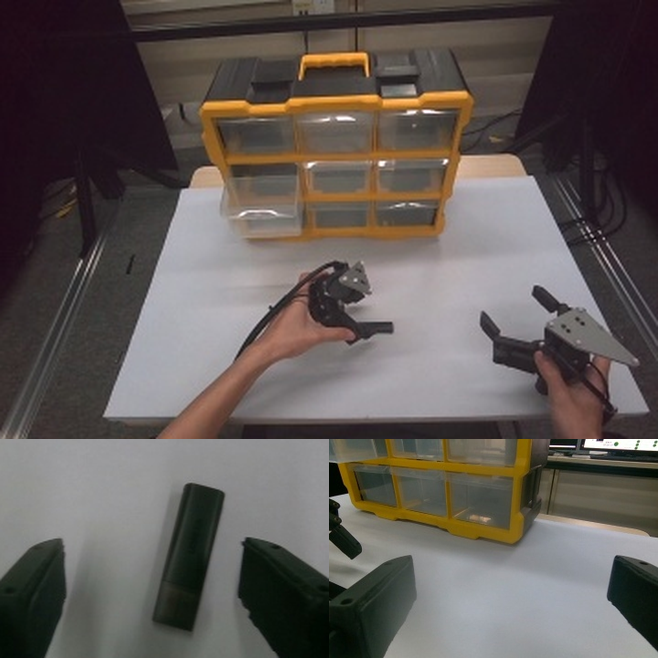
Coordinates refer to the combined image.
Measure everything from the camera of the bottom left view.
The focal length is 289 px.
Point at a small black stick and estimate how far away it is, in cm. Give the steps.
Location: (189, 556)
Edge pixels: (171, 627), (205, 486)
Span in pixels = sqrt((205 - 171)^2 + (627 - 486)^2) = 145 px
Actual span ≈ 6.2 cm
Depth = focal length * actual span / span in pixels = 289 * 6.2 / 145 = 12.4 cm
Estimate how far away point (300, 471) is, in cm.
14.0
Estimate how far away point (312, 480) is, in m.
0.139
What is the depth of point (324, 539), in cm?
13.0
